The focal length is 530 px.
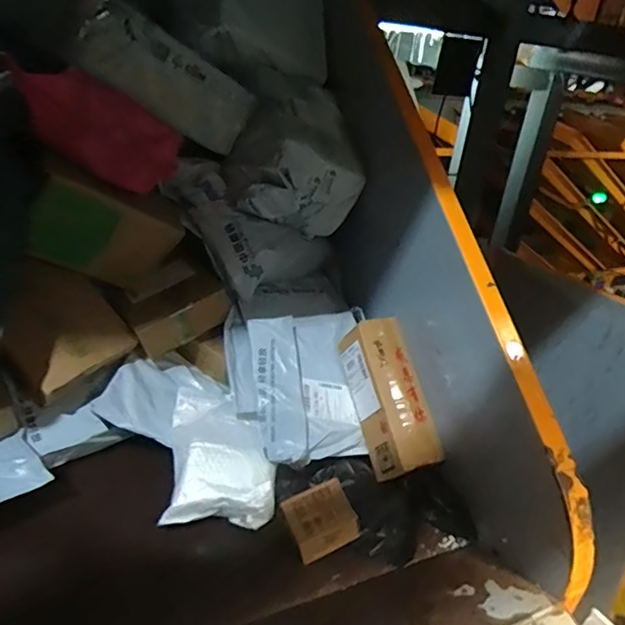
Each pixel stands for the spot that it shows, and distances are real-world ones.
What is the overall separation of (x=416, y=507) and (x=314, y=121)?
685 mm

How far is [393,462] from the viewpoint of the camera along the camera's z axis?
0.855 meters

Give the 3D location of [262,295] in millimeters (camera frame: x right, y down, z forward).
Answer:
(-98, -35, 1059)

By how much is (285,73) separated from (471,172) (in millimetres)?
1057

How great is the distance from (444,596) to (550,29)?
69.63 inches

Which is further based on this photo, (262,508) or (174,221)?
(174,221)

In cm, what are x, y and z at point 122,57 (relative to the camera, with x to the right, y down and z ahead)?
(-28.5, -38.4, 81.2)

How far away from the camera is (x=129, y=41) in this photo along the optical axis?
0.789m

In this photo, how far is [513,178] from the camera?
2.694 m

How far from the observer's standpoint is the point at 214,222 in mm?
967

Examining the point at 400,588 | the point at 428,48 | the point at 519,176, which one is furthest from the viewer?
the point at 519,176

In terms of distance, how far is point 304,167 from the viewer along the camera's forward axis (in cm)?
92.8

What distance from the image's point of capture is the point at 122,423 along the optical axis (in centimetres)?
88.9

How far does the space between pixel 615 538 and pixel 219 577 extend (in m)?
1.173

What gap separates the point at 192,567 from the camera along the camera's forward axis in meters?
0.807

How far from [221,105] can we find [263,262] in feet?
0.943

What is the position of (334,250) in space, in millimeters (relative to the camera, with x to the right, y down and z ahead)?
(46, -129, 1100)

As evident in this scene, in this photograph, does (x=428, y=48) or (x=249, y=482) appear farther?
(x=428, y=48)

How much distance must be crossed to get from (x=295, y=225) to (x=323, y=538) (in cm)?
56.1

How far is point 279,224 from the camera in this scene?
3.307ft

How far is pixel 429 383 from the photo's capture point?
3.086 ft

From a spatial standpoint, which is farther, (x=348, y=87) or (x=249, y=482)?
(x=348, y=87)

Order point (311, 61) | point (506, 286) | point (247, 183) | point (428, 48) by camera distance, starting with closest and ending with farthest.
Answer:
point (247, 183)
point (311, 61)
point (506, 286)
point (428, 48)
